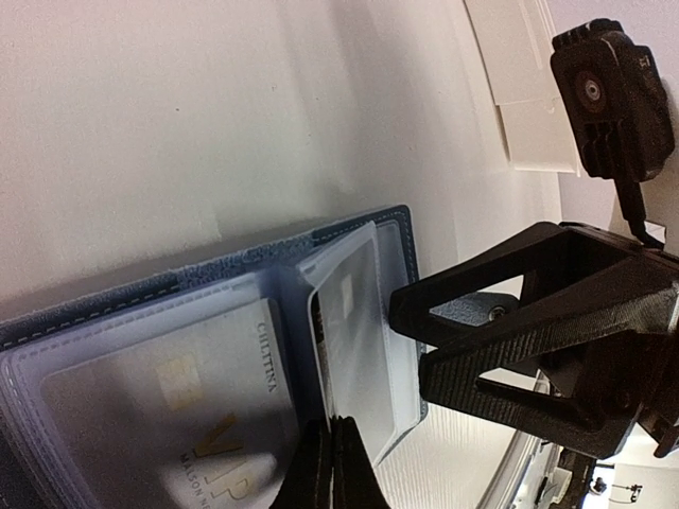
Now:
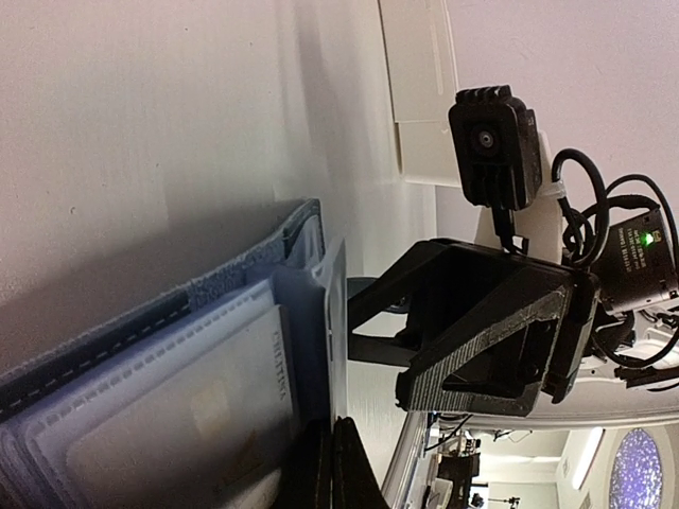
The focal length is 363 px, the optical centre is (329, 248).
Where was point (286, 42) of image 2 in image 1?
[327, 65]
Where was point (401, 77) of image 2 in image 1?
[495, 53]
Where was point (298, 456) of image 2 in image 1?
on the gripper
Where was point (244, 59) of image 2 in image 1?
[268, 110]
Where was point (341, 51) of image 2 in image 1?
[409, 47]
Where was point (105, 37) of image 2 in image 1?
[84, 163]
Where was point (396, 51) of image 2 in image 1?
[484, 24]
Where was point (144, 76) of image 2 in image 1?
[139, 184]
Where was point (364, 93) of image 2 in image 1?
[450, 85]
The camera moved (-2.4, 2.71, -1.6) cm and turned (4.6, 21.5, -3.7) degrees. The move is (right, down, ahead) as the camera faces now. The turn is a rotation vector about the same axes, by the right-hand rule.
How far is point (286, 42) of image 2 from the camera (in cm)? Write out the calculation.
Match in image 1: (327, 65)
Lens distortion: too large to triangulate
Depth ≈ 13.2 cm
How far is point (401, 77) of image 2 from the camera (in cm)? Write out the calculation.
Match in image 1: (495, 53)
Lens distortion: too large to triangulate
Depth ≈ 30.6 cm
